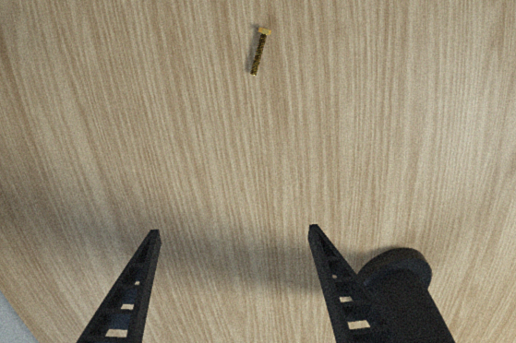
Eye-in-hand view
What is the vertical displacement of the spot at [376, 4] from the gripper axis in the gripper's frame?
0.082 m up.
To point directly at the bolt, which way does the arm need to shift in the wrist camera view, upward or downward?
Up.
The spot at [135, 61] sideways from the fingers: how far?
0.070 m to the left.
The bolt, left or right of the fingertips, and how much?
0.021 m to the right.
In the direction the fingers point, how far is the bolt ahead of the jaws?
Approximately 0.151 m.
